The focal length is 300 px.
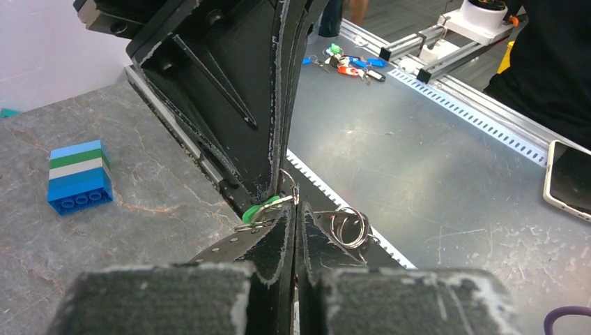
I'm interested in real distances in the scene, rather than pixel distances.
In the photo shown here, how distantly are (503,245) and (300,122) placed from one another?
0.37 meters

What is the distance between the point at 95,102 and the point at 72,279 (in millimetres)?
339

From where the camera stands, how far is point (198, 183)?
0.45 metres

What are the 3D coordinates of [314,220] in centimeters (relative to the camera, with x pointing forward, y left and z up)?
(11.7, -0.6, -2.0)

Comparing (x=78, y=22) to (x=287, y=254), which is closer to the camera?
(x=287, y=254)

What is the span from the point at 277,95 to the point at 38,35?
61.0cm

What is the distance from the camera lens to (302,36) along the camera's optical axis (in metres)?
0.13

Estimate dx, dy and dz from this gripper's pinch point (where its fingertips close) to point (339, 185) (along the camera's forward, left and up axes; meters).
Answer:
(0.312, -0.061, -0.008)

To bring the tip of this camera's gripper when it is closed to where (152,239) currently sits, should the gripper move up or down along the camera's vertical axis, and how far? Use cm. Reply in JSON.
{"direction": "down", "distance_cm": 7.2}

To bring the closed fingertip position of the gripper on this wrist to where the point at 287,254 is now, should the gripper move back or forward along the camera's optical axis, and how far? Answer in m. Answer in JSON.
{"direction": "back", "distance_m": 0.064}

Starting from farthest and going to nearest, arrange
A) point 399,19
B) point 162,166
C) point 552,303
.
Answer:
point 399,19
point 162,166
point 552,303

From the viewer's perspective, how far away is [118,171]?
0.45 m

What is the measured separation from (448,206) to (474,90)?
356 mm

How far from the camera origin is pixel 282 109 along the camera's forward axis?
12.7cm

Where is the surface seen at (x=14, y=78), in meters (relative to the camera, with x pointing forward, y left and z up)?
(0.518, 0.495, 0.156)

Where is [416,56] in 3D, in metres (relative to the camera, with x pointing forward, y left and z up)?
(0.754, -0.292, 0.282)

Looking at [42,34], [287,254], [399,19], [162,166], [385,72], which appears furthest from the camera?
[399,19]

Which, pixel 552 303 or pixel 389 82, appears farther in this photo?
pixel 389 82

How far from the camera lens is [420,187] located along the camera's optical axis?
1.550 feet

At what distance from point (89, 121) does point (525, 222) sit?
0.72 metres

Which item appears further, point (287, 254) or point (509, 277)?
point (509, 277)

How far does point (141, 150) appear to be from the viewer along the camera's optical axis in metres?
0.48

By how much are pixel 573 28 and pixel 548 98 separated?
165 mm

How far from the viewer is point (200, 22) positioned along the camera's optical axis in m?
0.12

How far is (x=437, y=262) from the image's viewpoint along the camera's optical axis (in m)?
0.39

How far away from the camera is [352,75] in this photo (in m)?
0.67

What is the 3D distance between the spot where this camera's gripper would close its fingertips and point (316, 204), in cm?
28.9
